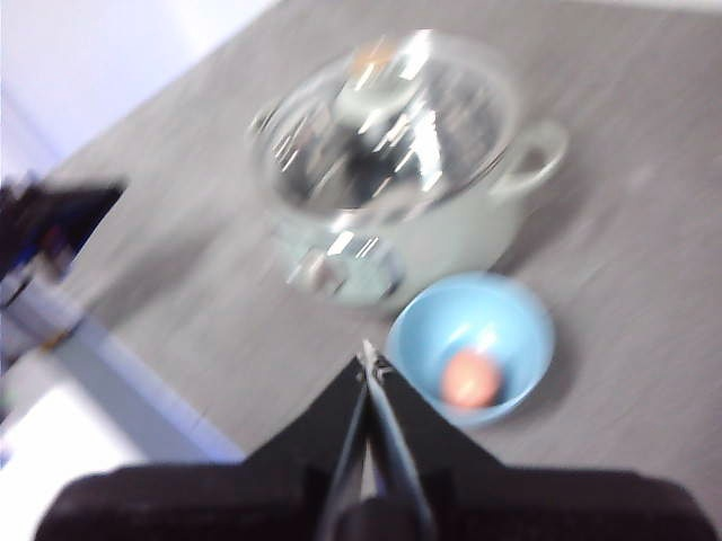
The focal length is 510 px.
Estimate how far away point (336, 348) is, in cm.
48.3
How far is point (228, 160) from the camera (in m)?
0.715
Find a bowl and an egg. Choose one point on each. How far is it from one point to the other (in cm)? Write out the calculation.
Bowl: at (519, 327), depth ≈ 42.0 cm
Egg: at (470, 380), depth ≈ 39.3 cm
Difference across the image ≈ 5.9 cm
Depth difference = 42.0 - 39.3 = 2.7 cm
Straight-line distance = sqrt(difference across the image^2 + depth difference^2) = sqrt(5.9^2 + 2.7^2) = 6.5 cm
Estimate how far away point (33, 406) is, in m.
0.528
